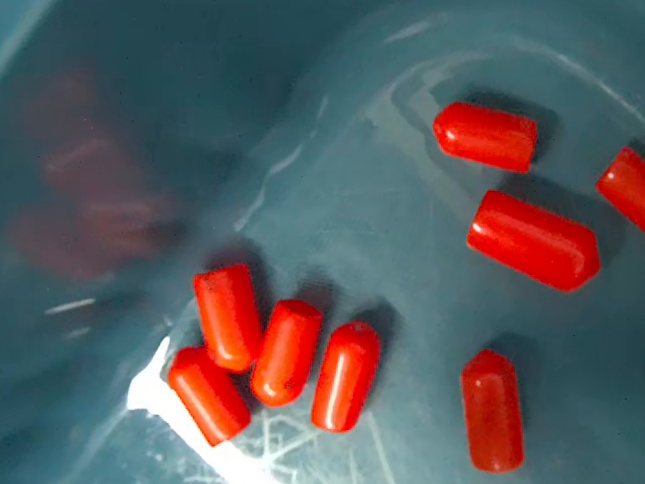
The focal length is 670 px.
point (x=396, y=100) depth value ... 12.7 cm
point (x=467, y=203) depth ... 12.5 cm
distance between point (x=242, y=227) and point (x=467, y=203) ... 4.4 cm
point (x=568, y=458) z distance from camera ... 12.4 cm
sensor-to-point (x=242, y=227) distance ... 13.8 cm
point (x=374, y=51) camera range ... 12.6 cm
point (x=104, y=317) range from camera ... 13.4 cm
